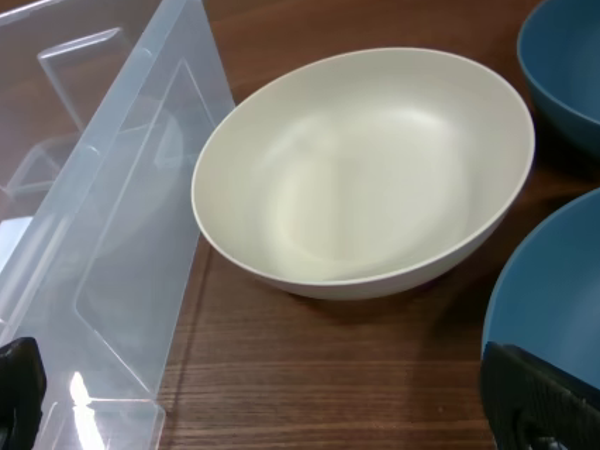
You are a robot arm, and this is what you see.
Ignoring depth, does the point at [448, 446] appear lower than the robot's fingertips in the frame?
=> yes
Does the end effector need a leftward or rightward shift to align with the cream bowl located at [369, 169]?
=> right
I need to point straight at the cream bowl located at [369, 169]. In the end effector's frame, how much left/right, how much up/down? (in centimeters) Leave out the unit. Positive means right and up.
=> [6.6, -4.6]
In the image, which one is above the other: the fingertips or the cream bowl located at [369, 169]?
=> the cream bowl located at [369, 169]
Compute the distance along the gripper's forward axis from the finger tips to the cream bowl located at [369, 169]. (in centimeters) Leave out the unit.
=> 22.7
